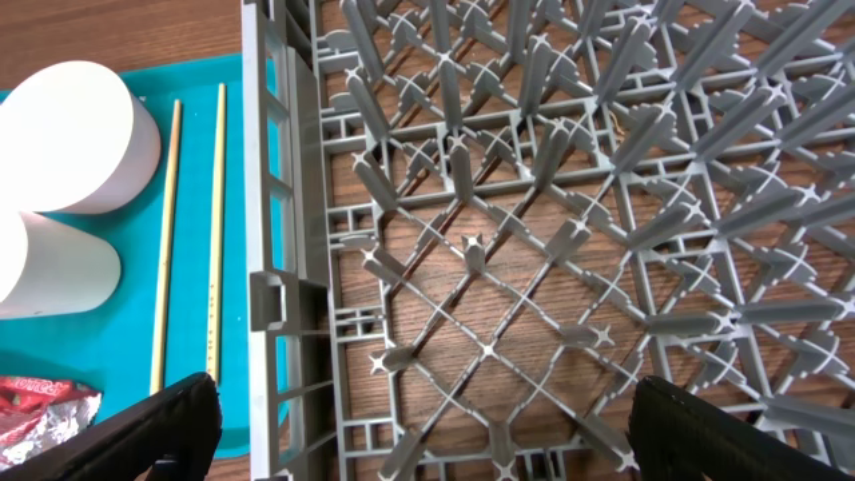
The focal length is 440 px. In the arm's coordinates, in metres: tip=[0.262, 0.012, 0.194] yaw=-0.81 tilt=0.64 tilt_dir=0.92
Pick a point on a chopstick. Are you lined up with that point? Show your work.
Chopstick: pixel (162, 301)
Where the gripper would land if it went straight down: (458, 351)
Offset right in the image ≈ -0.223 m
Offset up in the image ≈ 0.033 m
Image right, in the arm's axes = (cos(yaw), sin(yaw)) = (cos(-0.81), sin(-0.81)) = (0.689, -0.724)
Image up, in the arm's axes = (-sin(yaw), cos(yaw)) = (0.724, 0.689)
Move = offset right × image right + offset up × image up = -0.223 × (0.689, -0.724) + 0.033 × (0.724, 0.689) = (-0.130, 0.184) m
New position = tip + move = (0.262, 0.012) + (-0.130, 0.184) = (0.132, 0.196) m
Distance to move = √((-0.130)² + 0.184²) = 0.225 m
Lined up (within 0.02 m)? 0.225 ≥ 0.02, so no
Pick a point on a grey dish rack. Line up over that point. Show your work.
Grey dish rack: pixel (776, 98)
Where the gripper would land if it went straight down: (458, 351)
Offset right in the image ≈ 0.158 m
Offset up in the image ≈ 0.126 m
Image right, in the arm's axes = (cos(yaw), sin(yaw)) = (cos(-0.81), sin(-0.81)) = (0.689, -0.724)
Image up, in the arm's axes = (-sin(yaw), cos(yaw)) = (0.724, 0.689)
Move = offset right × image right + offset up × image up = 0.158 × (0.689, -0.724) + 0.126 × (0.724, 0.689) = (0.200, -0.028) m
New position = tip + move = (0.262, 0.012) + (0.200, -0.028) = (0.462, -0.016) m
Distance to move = √(0.200² + (-0.028)²) = 0.202 m
Lined up before moving (within 0.02 m)? 0.202 ≥ 0.02, so no
